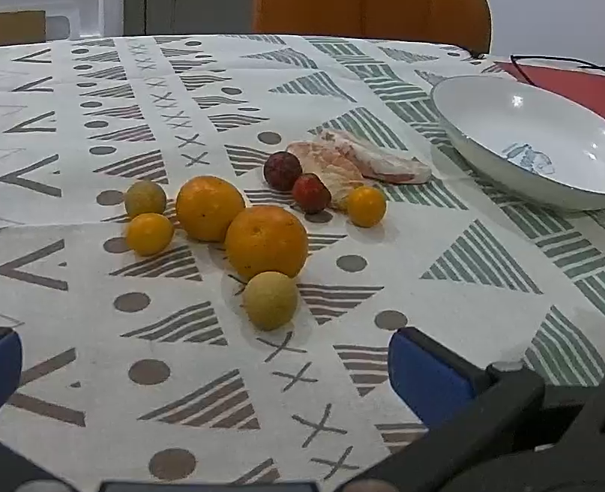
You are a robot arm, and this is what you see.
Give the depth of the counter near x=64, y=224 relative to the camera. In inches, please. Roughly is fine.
12
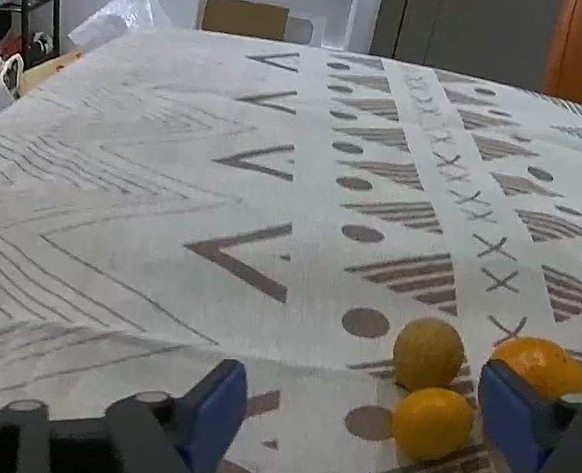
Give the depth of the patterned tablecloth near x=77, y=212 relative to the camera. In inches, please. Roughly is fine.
10
